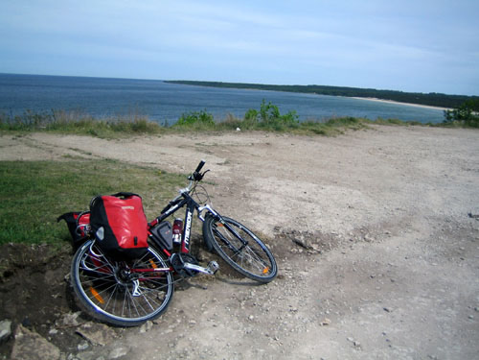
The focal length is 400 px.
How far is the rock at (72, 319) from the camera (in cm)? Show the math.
Endpoints: (62, 319), (79, 318)
True size ≈ 14.1 cm
Size in pixels = √((79 - 62)² + (319 - 318)²) = 17 px
Distance from the camera = focal length · true size / size in pixels = 400 · 14.1 / 17 = 331.8 cm
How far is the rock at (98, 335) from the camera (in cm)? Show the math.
Endpoints: (75, 330), (117, 336)
True size ≈ 34.7 cm
Size in pixels = √((117 - 75)² + (336 - 330)²) = 42 px
Distance from the camera = focal length · true size / size in pixels = 400 · 34.7 / 42 = 330.5 cm
